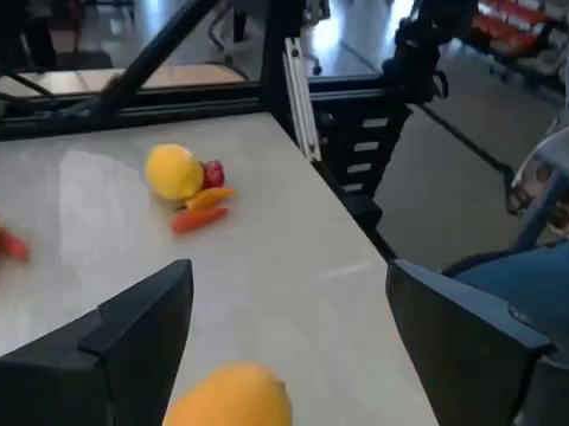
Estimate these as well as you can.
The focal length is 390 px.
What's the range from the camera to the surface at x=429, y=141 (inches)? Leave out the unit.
88.5
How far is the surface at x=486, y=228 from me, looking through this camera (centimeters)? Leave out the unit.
173.4
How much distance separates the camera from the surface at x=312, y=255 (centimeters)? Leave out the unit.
35.7
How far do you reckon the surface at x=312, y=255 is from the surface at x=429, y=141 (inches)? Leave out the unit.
82.6
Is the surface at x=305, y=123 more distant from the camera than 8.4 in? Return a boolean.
True
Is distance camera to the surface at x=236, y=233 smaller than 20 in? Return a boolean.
True
